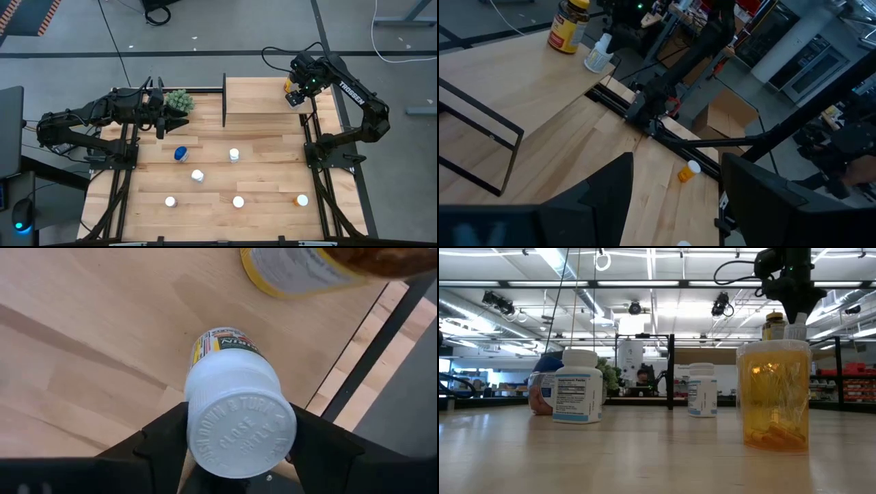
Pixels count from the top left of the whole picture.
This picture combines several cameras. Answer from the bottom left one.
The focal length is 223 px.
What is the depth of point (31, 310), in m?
0.159
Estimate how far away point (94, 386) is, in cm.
32.5
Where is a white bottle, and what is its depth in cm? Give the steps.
Location: (238, 421)
Opposite edges: (189, 404), (286, 401)
Apparent size = √((286 − 189)² + (404 − 401)²) = 97 px
Real size ≈ 3.8 cm
Distance = focal length × real size ÷ apparent size = 223 × 3.8 ÷ 97 = 8.7 cm
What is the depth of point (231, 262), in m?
0.161
